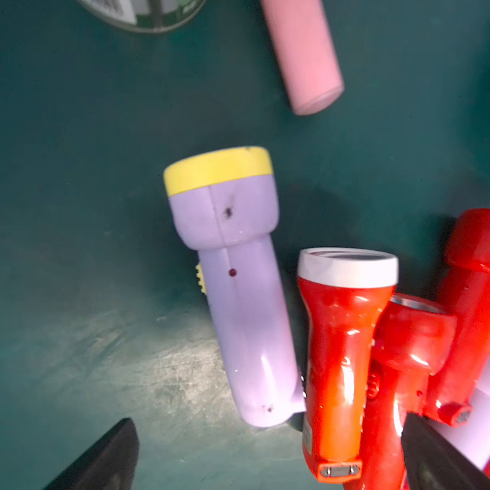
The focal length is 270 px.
fingertip distance (the tin can): 152 mm
